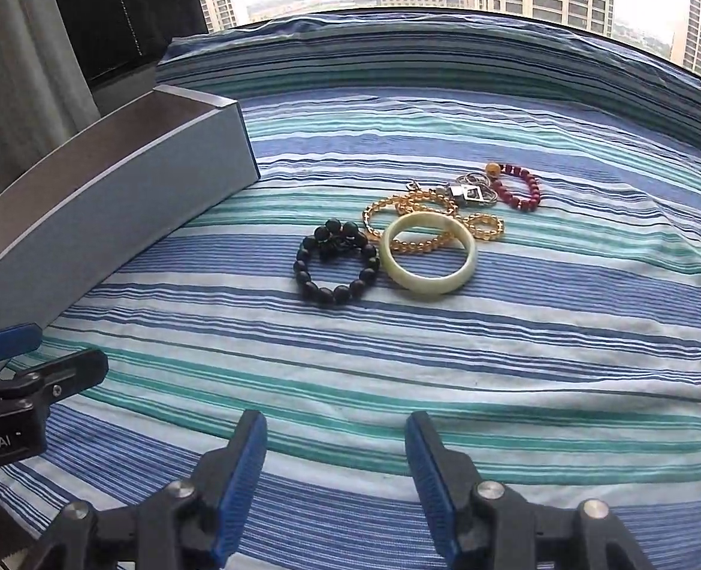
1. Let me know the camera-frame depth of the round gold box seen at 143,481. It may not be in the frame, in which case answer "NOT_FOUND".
NOT_FOUND
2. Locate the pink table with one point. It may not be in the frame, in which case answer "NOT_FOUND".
NOT_FOUND
